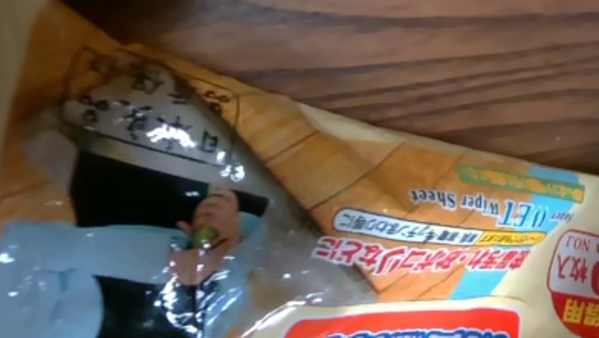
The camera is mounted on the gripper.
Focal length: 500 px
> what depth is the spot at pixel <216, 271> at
9.8 cm
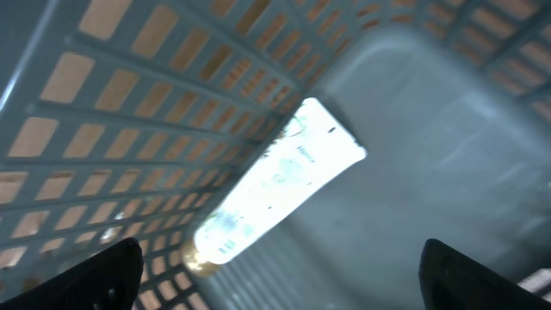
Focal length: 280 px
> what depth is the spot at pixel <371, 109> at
27.0 cm
